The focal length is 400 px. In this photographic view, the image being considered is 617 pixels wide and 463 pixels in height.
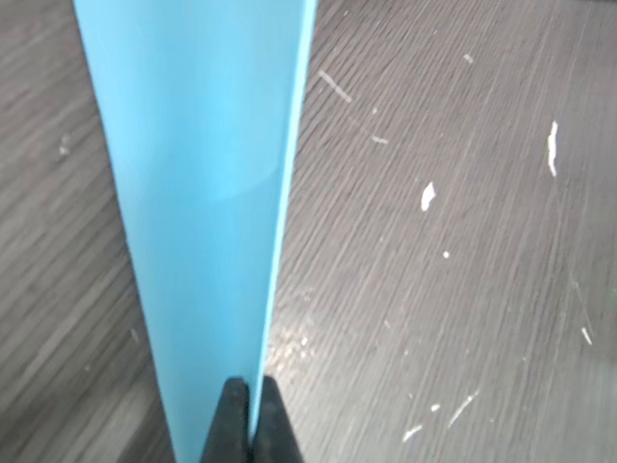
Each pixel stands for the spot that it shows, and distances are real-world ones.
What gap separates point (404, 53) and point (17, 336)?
0.17 m

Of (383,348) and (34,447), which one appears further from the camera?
(383,348)

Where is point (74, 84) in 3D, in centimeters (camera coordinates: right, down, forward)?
(-6.2, -3.6, 9.5)

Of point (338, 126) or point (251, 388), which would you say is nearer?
point (251, 388)

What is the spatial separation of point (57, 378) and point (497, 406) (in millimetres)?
158

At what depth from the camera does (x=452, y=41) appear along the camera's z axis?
20.1 cm

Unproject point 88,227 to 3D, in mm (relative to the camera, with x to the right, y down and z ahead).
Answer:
(-55, -1, 94)

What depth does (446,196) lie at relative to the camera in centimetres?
18.0

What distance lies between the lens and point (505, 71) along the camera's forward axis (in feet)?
0.74

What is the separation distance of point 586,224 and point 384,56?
0.499 feet

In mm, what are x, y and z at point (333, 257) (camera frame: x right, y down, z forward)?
(7, 7, 140)

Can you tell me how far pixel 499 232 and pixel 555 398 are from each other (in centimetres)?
6.8

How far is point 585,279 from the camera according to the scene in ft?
0.77

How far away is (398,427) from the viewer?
147 millimetres

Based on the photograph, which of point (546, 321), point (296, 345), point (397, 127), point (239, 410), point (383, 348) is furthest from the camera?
point (546, 321)

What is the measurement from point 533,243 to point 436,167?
68mm

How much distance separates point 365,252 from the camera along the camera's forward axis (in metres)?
0.15

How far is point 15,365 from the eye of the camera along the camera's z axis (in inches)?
3.28

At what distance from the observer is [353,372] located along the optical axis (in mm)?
138

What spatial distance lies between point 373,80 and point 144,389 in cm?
13.1

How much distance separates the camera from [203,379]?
104mm

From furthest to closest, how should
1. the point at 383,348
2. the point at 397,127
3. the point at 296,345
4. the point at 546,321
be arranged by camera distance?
1. the point at 546,321
2. the point at 397,127
3. the point at 383,348
4. the point at 296,345
